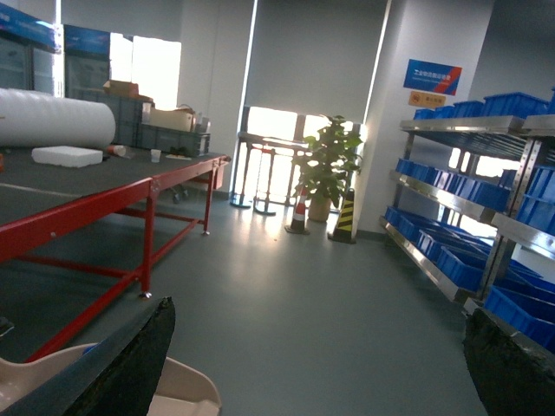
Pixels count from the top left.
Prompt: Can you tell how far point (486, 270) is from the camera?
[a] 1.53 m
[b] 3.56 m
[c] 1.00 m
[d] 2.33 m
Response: [d] 2.33 m

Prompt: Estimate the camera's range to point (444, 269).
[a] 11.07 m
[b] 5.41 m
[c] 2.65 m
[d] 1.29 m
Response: [c] 2.65 m

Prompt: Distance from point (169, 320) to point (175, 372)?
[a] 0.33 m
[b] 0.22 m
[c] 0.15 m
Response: [a] 0.33 m

